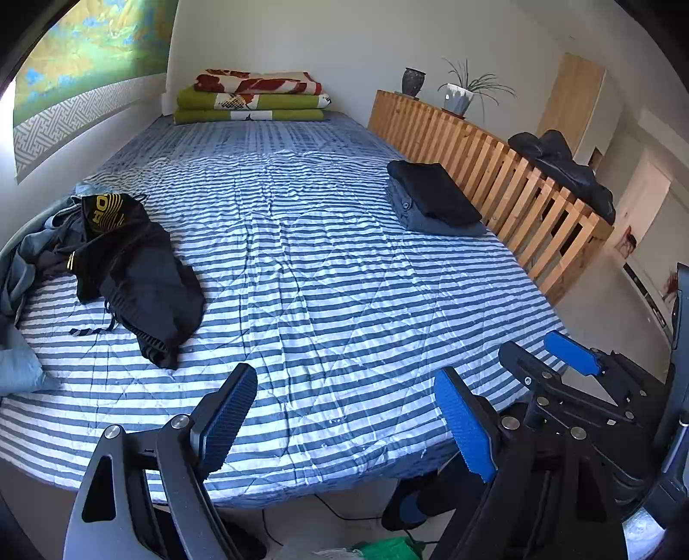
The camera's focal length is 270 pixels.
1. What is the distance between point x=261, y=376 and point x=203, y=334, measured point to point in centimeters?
11.7 centimeters
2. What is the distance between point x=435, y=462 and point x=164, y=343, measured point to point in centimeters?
50.1 centimeters
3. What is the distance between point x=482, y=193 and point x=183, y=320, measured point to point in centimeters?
100.5 centimeters
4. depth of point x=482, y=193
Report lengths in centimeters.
85.8 centimeters
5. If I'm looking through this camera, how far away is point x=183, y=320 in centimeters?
35.6 centimeters
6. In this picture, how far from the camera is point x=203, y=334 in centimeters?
36.9 centimeters
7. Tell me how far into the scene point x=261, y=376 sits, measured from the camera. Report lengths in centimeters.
34.9 centimeters
